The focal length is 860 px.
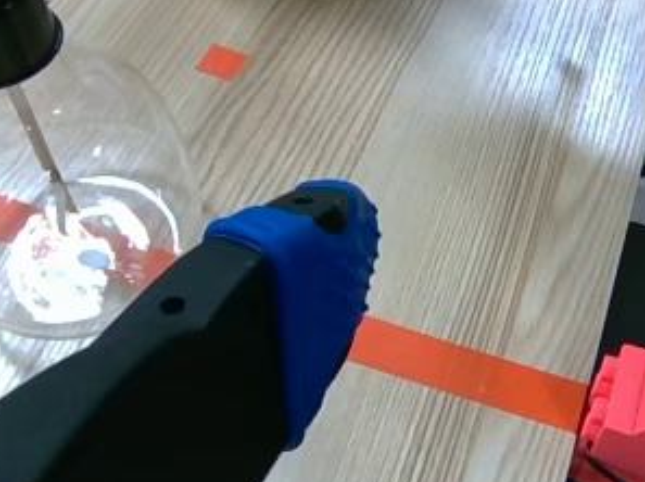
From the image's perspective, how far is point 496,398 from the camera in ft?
1.041

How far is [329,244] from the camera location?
12.6cm

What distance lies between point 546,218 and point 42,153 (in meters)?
0.199

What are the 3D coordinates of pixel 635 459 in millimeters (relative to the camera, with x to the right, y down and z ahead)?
(106, 75, 284)

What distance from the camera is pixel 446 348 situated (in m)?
0.330

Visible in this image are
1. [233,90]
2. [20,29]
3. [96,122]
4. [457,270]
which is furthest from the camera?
[233,90]

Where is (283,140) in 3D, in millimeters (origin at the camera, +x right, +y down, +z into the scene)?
(-17, -46, 393)

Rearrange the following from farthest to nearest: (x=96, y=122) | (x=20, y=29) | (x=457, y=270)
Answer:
(x=457, y=270)
(x=96, y=122)
(x=20, y=29)

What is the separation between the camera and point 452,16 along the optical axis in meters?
0.431

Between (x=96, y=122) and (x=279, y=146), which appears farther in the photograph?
(x=279, y=146)

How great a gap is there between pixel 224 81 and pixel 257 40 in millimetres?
31

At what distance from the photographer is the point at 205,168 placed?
38.6cm

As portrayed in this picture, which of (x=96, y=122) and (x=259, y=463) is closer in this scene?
(x=259, y=463)

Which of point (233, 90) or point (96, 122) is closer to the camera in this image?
point (96, 122)

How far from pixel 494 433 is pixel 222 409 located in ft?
0.728

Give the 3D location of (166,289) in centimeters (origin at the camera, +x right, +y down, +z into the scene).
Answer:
(-1.8, 0.6, 10.7)

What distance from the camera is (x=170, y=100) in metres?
0.410

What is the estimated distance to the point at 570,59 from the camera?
41.0cm

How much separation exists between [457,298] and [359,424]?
6.4 centimetres

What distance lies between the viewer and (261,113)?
0.403 meters

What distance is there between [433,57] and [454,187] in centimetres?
8.1

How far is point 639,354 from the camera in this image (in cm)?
28.4
